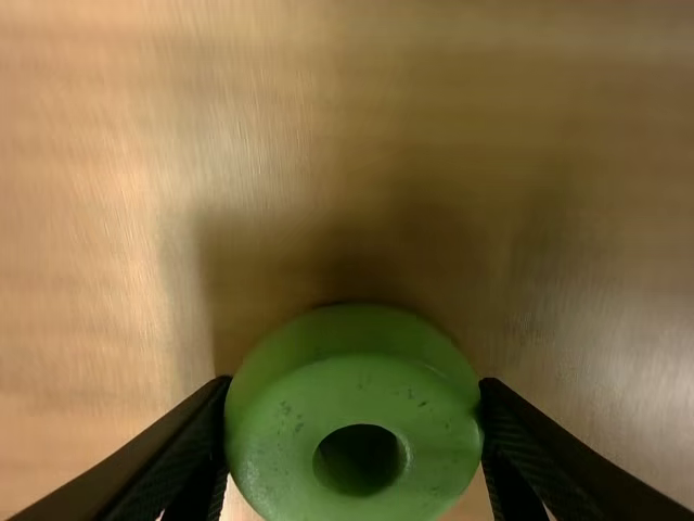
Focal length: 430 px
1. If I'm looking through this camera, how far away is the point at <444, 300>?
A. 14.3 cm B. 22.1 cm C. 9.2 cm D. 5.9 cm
C.
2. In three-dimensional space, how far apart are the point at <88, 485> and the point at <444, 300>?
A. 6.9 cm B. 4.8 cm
A.
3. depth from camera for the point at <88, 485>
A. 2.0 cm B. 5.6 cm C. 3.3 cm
B.
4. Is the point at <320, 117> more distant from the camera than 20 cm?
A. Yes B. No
B.
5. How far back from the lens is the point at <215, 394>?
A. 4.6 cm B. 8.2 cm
B.
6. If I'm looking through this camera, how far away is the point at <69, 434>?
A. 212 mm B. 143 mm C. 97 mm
C.
